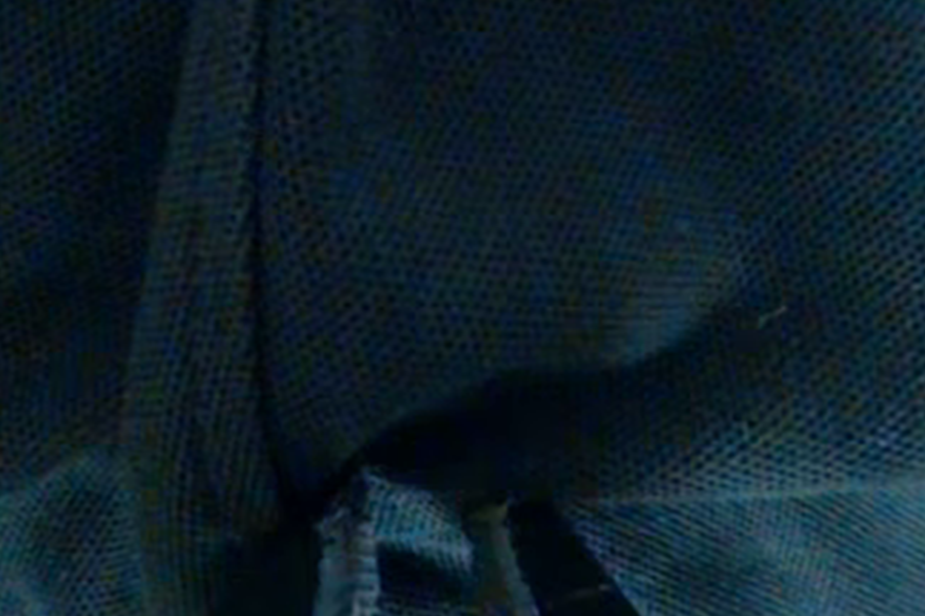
Question: How far from the camera would you say the fabric at [239, 81] is? I need it in cm. No need to be exact. Answer in JSON.
Answer: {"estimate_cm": 8}

Question: To point directly at the fabric at [239, 81], which way does the arm need to shift in the wrist camera view, upward or downward? Answer in JSON.
Answer: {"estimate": "up"}

Question: Relative to my gripper, is the fabric at [239, 81] on the left or the right? Answer in JSON.
Answer: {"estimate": "left"}

